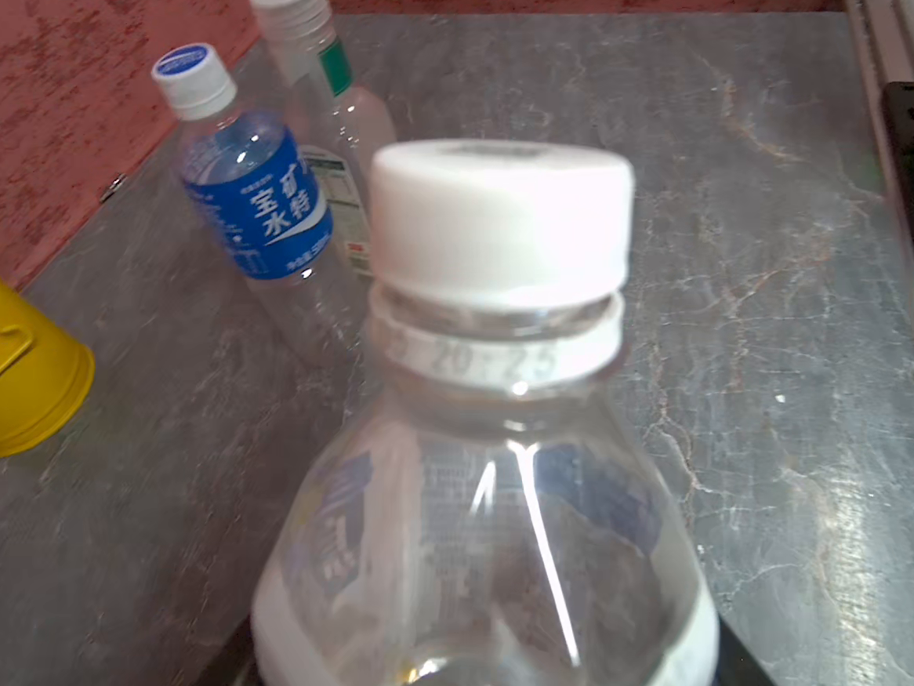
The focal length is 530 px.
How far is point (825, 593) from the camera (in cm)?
26.1
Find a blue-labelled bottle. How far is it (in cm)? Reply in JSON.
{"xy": [254, 190], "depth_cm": 27.1}
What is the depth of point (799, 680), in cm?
24.3
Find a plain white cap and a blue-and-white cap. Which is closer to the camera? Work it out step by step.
Plain white cap: at (290, 4), depth ≈ 28.2 cm
Blue-and-white cap: at (193, 76), depth ≈ 24.2 cm
Depths: 24.2 < 28.2
Closer: blue-and-white cap
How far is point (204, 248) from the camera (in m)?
0.485
